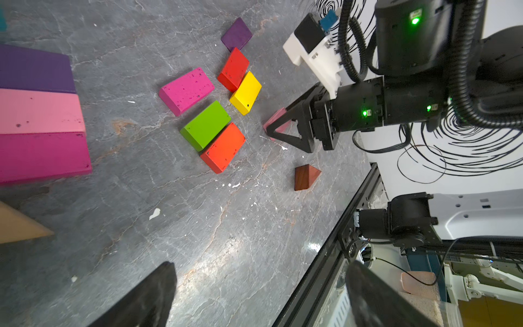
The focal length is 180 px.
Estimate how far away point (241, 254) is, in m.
0.226
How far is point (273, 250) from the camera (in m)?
0.262
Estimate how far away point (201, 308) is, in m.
0.184
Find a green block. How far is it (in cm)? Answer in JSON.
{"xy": [204, 127], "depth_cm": 21.1}
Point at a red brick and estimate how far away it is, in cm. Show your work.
Position in the image: (231, 75)
Opposite edges: (225, 64), (244, 75)
Size in pixels = √((244 - 225)² + (75 - 64)²) = 22 px
Actual size ≈ 3.1 cm
Distance from the camera = focal length × actual size / size in pixels = 180 × 3.1 / 22 = 25.4 cm
